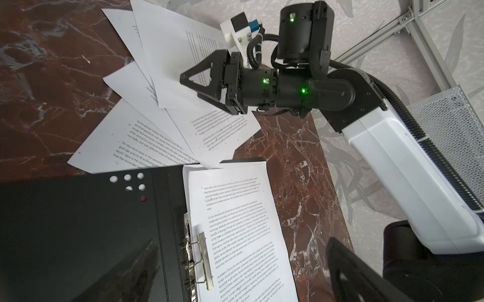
Could you work out the 3D offset from the gripper's fingertips to the metal spine clip? Three numbers please, in cm, along the camera axes: x right, y down, z forward.
Answer: [-7.1, 9.9, 14.6]
